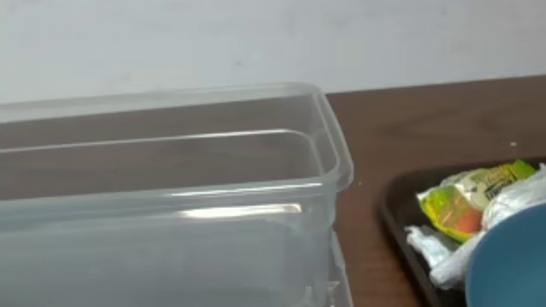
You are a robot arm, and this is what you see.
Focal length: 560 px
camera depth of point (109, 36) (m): 0.570
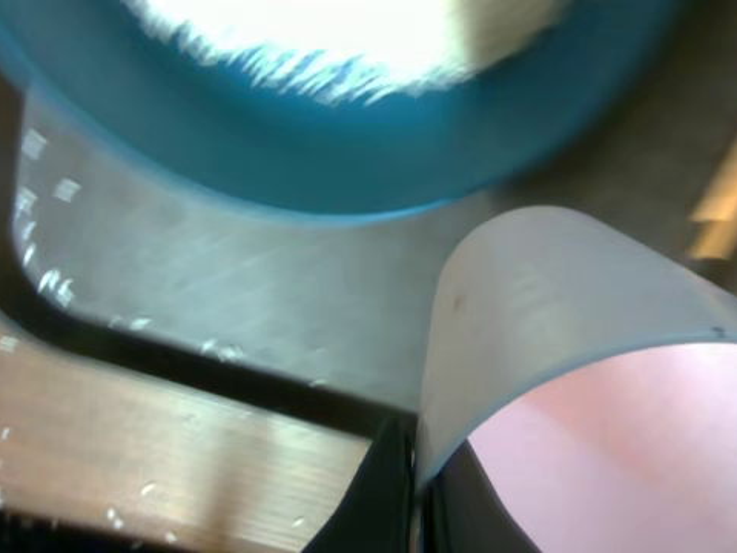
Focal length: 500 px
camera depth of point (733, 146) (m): 0.185
